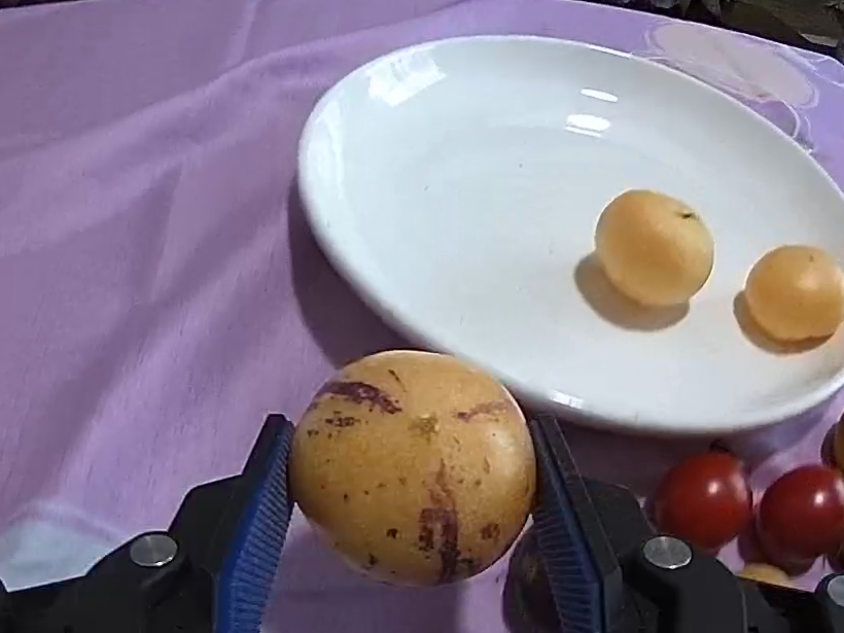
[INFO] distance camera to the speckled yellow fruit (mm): 98
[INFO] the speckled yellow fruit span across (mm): 42
